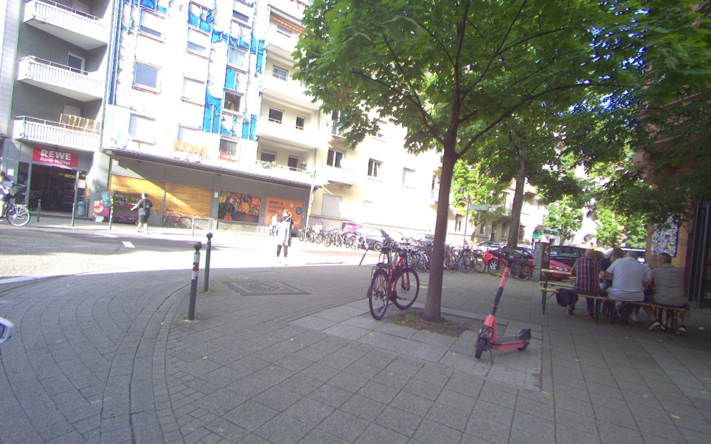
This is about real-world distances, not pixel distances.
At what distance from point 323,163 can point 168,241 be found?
15.2 meters

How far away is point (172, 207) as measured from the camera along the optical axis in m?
21.2

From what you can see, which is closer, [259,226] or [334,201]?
[259,226]

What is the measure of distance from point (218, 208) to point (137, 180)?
15.0 feet

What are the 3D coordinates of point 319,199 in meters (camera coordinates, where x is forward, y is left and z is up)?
(27.27, 2.85, 2.35)

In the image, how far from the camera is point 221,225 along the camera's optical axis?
75.6 feet

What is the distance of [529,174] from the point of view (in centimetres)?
1610

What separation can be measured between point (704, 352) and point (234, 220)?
2238cm

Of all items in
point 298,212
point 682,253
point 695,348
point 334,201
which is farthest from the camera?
point 334,201

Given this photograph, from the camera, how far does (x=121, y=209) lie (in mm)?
19686

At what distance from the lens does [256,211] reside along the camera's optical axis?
2424cm

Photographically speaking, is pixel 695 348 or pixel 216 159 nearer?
pixel 695 348

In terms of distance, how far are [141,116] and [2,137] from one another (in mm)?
6010

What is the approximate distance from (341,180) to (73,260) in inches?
805

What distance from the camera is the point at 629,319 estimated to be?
6778mm

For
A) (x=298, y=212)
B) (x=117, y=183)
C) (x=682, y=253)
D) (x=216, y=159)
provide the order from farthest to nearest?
(x=298, y=212) > (x=216, y=159) > (x=117, y=183) > (x=682, y=253)

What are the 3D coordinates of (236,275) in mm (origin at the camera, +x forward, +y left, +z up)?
(7877, 2598, -906)

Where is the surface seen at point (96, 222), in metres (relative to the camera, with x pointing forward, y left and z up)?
(18.32, 13.08, 0.45)

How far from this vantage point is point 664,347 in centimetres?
538

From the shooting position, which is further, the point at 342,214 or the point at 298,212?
the point at 342,214

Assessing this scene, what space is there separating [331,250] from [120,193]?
11.8 m

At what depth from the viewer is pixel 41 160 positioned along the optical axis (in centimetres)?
1843

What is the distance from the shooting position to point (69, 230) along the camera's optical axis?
1398 centimetres
